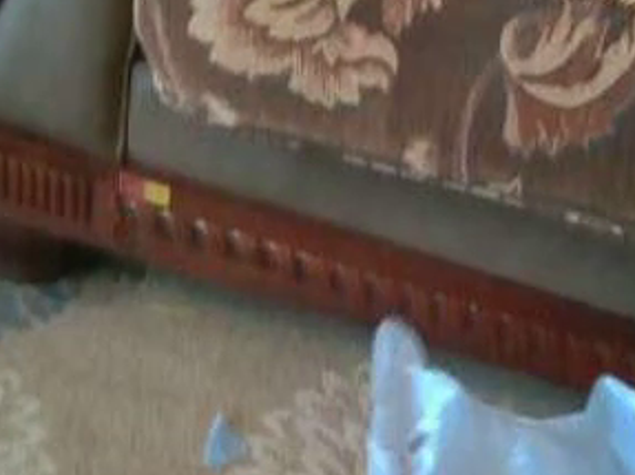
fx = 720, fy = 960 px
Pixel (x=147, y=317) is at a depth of 917 mm.
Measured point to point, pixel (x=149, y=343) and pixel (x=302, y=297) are 193 mm apart.
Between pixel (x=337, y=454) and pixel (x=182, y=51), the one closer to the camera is pixel (x=182, y=51).
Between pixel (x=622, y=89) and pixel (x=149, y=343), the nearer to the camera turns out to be pixel (x=622, y=89).
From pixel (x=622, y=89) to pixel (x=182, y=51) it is 402 mm.
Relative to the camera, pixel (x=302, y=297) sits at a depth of 840 mm.
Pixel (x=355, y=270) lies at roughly 818 mm from the camera.
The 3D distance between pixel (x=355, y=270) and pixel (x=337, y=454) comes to 158 mm.
